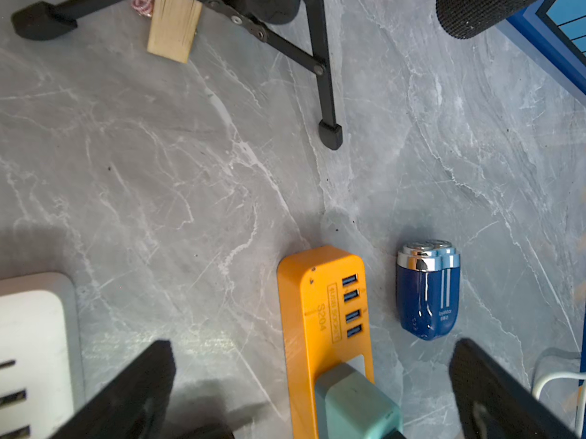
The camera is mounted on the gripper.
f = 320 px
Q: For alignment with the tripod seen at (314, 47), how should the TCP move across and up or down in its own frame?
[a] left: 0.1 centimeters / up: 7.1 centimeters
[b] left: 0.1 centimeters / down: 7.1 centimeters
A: [a]
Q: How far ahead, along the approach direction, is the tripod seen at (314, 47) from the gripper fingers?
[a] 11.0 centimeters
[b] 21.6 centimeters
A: [a]
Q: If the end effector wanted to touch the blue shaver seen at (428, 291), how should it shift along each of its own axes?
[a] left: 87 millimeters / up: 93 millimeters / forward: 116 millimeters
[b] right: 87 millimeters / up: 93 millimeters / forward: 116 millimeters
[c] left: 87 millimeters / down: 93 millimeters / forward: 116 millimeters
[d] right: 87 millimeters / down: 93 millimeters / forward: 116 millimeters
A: [d]
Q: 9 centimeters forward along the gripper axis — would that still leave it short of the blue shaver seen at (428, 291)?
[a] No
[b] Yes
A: [b]
